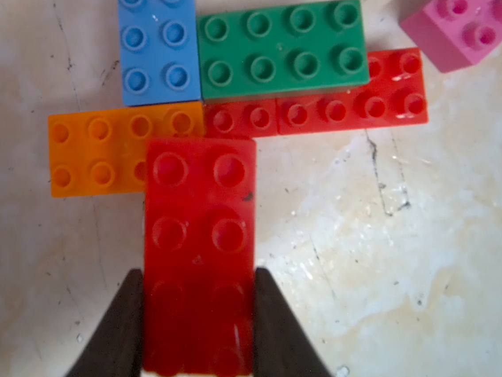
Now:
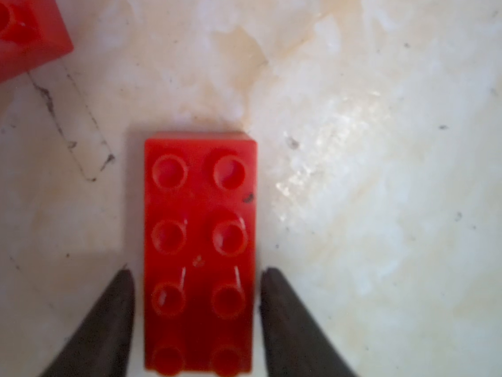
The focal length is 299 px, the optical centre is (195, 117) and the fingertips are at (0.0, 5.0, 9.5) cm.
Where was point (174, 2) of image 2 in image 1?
[480, 115]
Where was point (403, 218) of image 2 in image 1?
out of view
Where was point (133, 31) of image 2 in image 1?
[446, 125]
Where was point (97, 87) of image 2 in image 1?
[410, 153]
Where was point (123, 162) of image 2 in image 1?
[415, 210]
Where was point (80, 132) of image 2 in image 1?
[390, 180]
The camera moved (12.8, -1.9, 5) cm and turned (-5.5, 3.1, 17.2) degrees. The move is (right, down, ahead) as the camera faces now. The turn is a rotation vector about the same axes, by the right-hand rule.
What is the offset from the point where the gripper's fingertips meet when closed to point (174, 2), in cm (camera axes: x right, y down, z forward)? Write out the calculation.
Same point in image 1: (480, 115)
Lens distortion: small
Without the rotation = (480, 115) rotated by (5.5, -3.1, -17.2) degrees = (439, 8)
Disparity in x = 439 - 174 = 265 px
Pixels from centre = 439 - 195 = 244 px
Depth = (focal length * move right - pixels from centre * move ahead) / disparity = (299 * 12.8 - 244 * 5) / 265 = (3827.2 - 1220) / 265 = 2607.2 / 265 = 9.8 cm
Right of the camera ~ -0.7 cm
Down from the camera ~ -3.6 cm
Offset = (right, down, depth) - fingertips = (-0.7, -3.6, 9.8) - (0.0, 5.0, 9.5) = (-0.7, -8.6, 0.3) cm
Would closing now pinch that exact spot? no
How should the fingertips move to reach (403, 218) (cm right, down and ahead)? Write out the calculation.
Same point in image 1: out of view, so can't triangulate
Depth by eye ~ 10.0 cm
Right of the camera ~ 7.0 cm
Down from the camera ~ 3.2 cm
Offset = (right, down, depth) - fingertips = (7.0, 3.2, 10.0) - (0.0, 5.0, 9.5) = (7.0, -1.8, 0.5) cm
Would closing now pinch that exact spot? no
